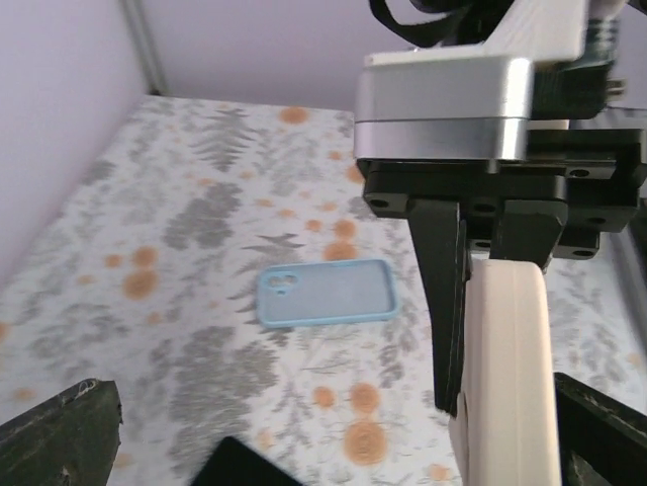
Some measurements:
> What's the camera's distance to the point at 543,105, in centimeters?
Estimated at 10.3 cm.
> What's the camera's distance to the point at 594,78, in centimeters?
Estimated at 9.9 cm.
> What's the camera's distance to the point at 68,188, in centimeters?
Estimated at 60.7 cm.
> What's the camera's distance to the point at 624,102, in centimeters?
Estimated at 70.1 cm.
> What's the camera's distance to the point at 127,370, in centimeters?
Estimated at 44.2 cm.
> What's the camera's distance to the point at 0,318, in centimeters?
Estimated at 48.0 cm.
